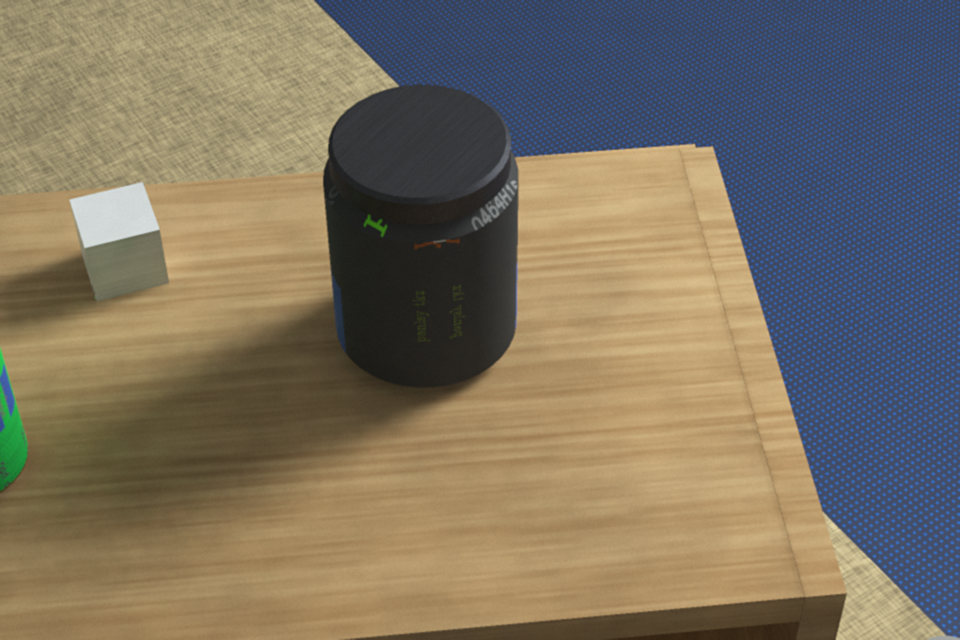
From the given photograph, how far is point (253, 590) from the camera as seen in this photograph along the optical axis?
2.425ft

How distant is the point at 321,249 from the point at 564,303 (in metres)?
0.123

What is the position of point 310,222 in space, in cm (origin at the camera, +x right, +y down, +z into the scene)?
(-8.4, -4.8, 89.2)

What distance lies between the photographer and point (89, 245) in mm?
831

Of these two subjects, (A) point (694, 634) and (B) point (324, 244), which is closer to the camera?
(B) point (324, 244)

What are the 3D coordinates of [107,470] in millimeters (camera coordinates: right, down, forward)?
(-161, 65, 783)

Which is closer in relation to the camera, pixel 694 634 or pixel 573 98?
pixel 694 634

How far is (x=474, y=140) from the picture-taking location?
0.757 m

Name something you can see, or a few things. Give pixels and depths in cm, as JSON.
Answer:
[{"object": "cube", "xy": [120, 241], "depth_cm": 83.4}]

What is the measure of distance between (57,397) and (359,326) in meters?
0.142

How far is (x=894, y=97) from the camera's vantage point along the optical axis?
8.969 ft

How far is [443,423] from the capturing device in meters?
0.801

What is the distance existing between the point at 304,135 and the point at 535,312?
60.1 cm

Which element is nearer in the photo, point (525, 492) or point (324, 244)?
point (525, 492)

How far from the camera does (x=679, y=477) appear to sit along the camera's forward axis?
77.9cm

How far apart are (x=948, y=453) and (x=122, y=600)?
5.513 feet

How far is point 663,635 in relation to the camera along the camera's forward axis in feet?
3.497

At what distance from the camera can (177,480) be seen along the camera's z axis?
77.9 centimetres
